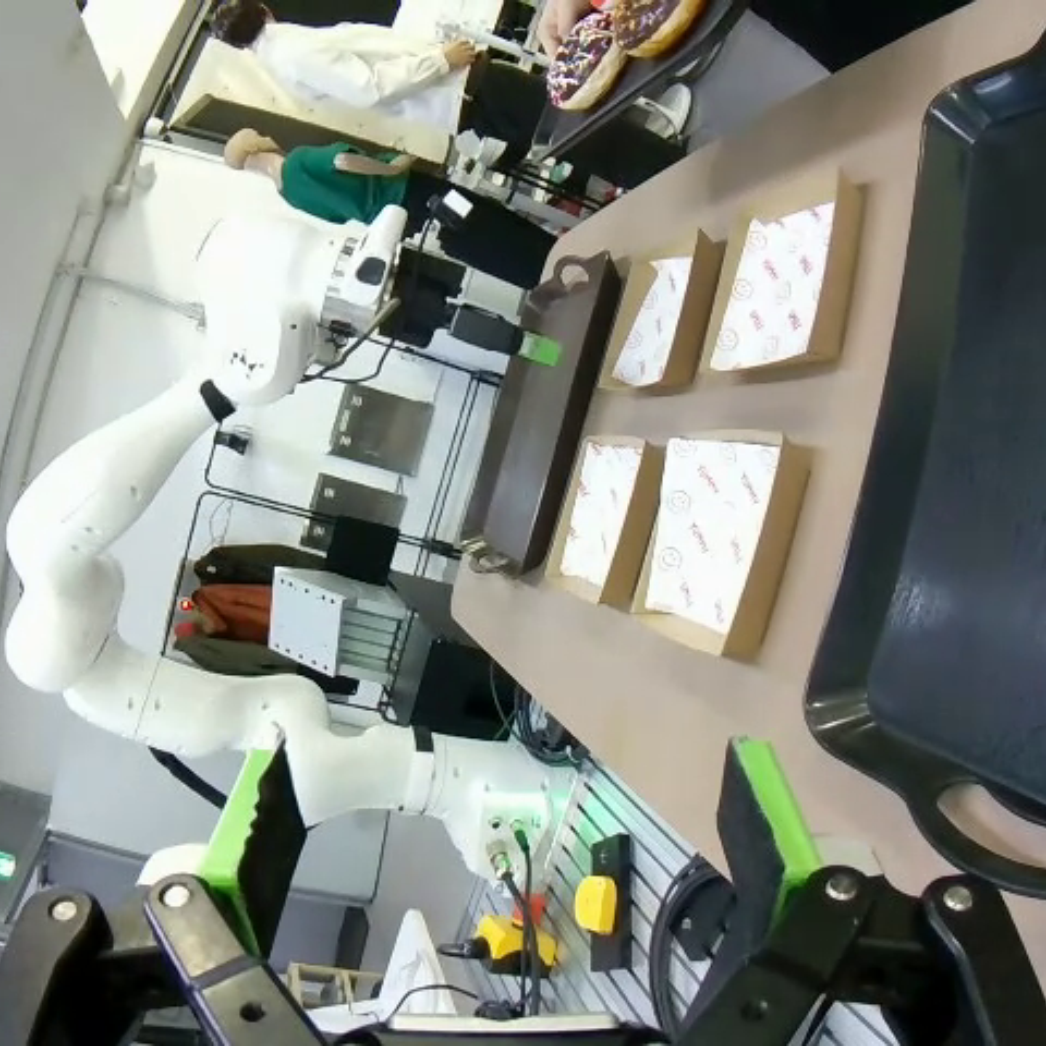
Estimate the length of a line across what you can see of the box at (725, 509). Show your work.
True size ≈ 15.3 cm
Endpoints: (694, 648), (744, 431)
Size in pixels = sqrt((744 - 694)^2 + (648 - 431)^2) = 223 px
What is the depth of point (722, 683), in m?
0.507
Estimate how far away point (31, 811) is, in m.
3.604
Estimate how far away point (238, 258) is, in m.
0.660
